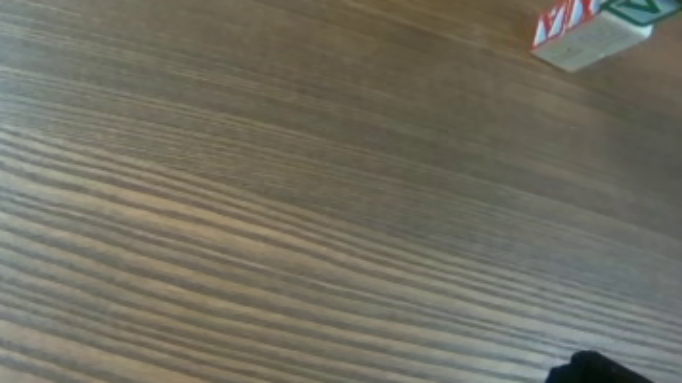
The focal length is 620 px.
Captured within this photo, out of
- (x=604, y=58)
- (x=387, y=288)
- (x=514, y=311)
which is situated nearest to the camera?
(x=387, y=288)

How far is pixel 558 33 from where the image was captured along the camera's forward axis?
365 millimetres

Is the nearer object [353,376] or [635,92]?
[353,376]

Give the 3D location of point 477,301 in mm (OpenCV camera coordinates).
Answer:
(72, 59, 348)

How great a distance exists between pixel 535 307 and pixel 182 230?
198mm

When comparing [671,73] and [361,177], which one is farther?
[671,73]

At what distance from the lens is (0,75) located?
277mm

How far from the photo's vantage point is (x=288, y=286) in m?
0.31

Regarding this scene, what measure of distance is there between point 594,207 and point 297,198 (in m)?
0.18

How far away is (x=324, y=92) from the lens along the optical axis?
33.6cm

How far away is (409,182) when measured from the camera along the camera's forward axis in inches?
13.57

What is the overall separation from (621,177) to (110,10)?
0.31 m

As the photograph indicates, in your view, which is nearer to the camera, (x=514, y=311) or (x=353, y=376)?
(x=353, y=376)

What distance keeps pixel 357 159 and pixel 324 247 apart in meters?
0.05

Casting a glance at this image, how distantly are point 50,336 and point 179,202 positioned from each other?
3.32 inches

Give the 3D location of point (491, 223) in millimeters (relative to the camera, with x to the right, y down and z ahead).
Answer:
(82, 17, 359)

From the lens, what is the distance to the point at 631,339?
1.242ft

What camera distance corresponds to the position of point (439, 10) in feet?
1.22

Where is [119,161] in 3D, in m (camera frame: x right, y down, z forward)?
(-0.107, -0.014, 0.291)

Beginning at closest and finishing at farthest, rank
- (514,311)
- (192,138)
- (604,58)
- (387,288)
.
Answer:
(192,138), (387,288), (514,311), (604,58)

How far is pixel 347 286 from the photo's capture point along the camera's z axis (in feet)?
1.06

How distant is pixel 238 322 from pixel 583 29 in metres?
0.24

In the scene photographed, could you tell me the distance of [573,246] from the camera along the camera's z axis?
376 mm
